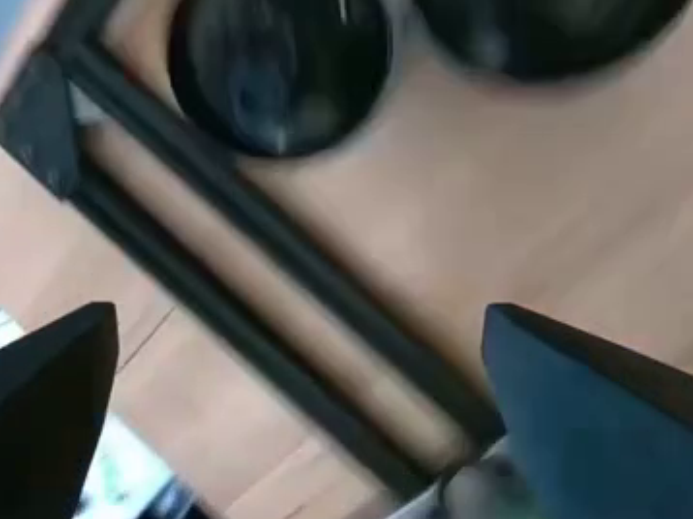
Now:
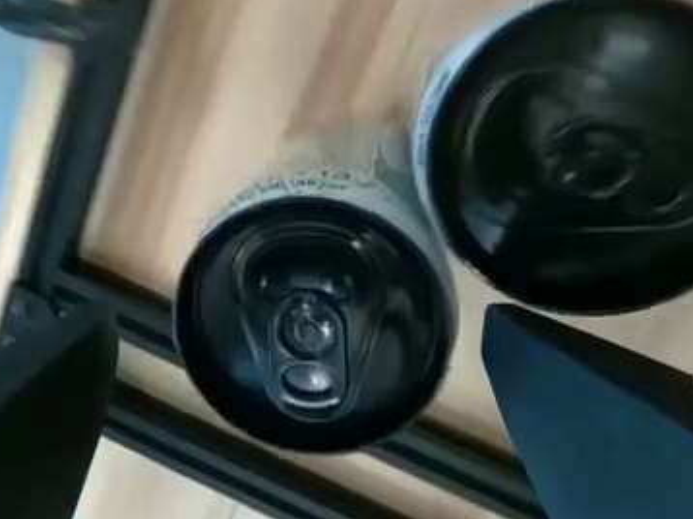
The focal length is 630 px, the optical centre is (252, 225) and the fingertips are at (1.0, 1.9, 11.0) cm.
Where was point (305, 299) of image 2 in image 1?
[286, 23]
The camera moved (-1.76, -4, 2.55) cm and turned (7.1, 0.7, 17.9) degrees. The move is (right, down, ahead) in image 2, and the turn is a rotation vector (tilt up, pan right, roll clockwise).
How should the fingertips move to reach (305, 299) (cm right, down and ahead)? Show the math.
Same point in image 1: (286, 23)
Lens distortion: small
With the camera's turn undone = (286, 23) rotated by (-7.1, -0.7, -17.9) degrees = (228, 106)
Disparity in y = 106 - 299 = -193 px
Pixels from centre = 106 - 225 = -119 px
Depth = (focal length * move down - pixels from centre * move ahead) / disparity = (630 * (-4) - (-119) * 2.55) / (-193) = (-2520 - (-303.45)) / (-193) = -2216.55 / (-193) = 11.5 cm
Right of the camera = (x - centre x) * depth / focal length = (305 - 252) * 11.5 / 630 = 1.0 cm
Down from the camera = (y - centre y) * depth / focal length = (299 - 225) * 11.5 / 630 = 1.4 cm
Offset = (right, down, depth) - fingertips = (1.0, 1.4, 11.5) - (1.0, 1.9, 11.0) = (0.0, -0.5, 0.5) cm
Is that point where the fingertips would close? maybe
